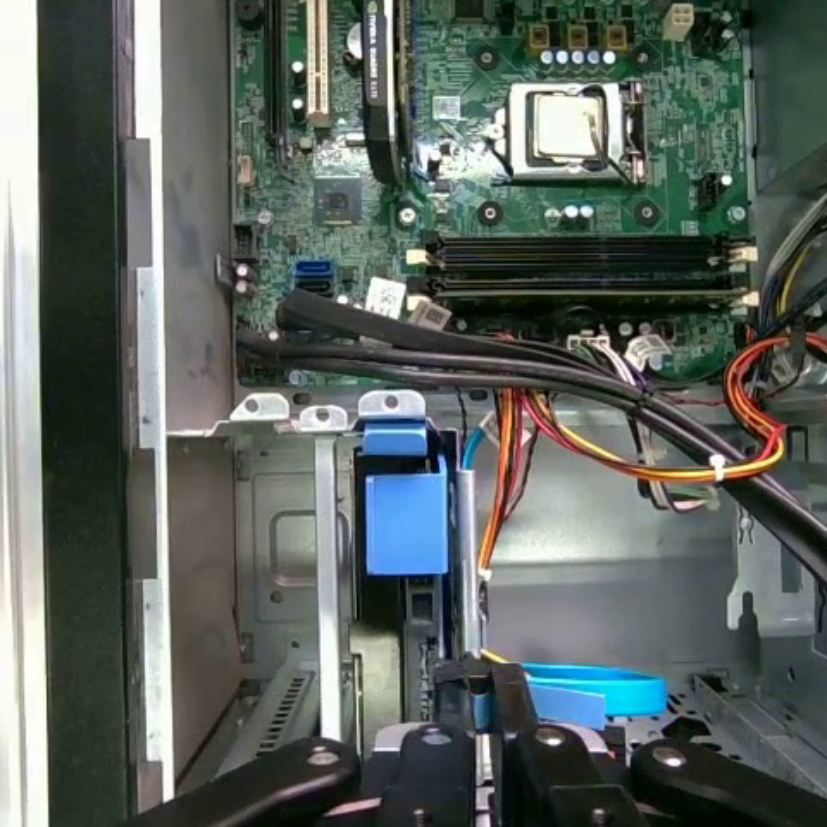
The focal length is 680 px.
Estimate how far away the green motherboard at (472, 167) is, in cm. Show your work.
True size ≈ 24.1 cm
Edge pixels: (235, 167), (745, 167)
Apparent size = 745 - 235 = 510 px
Depth = focal length × true size / apparent size = 680 × 24.1 / 510 = 32.1 cm
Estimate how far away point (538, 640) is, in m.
0.333
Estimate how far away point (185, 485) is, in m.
0.254
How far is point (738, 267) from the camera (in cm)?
30.9
